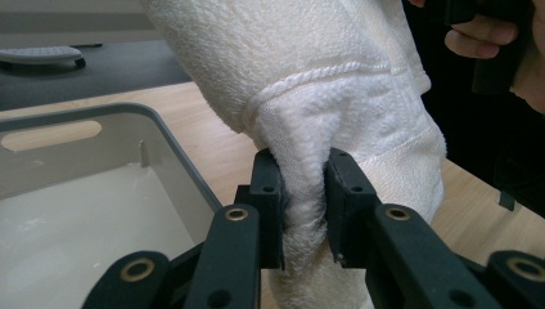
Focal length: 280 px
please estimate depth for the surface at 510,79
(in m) roughly 0.211 meters
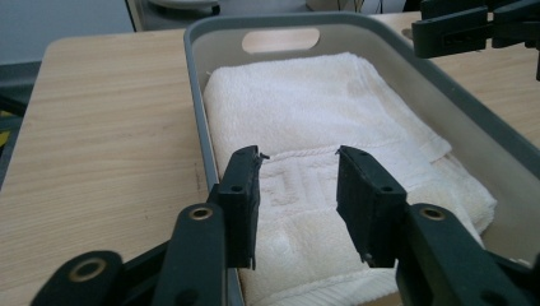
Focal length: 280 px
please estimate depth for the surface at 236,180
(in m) roughly 0.080 meters
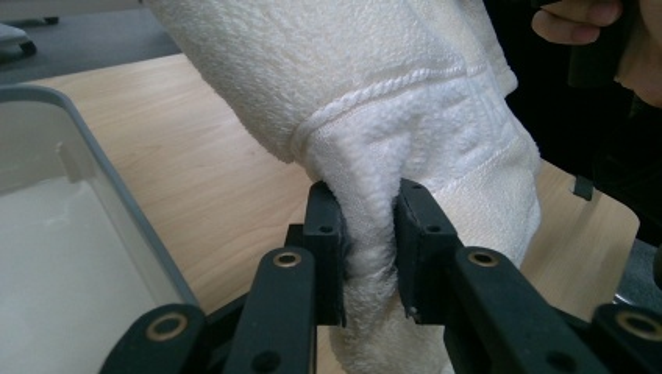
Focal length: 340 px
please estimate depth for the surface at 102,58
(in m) roughly 1.516 meters
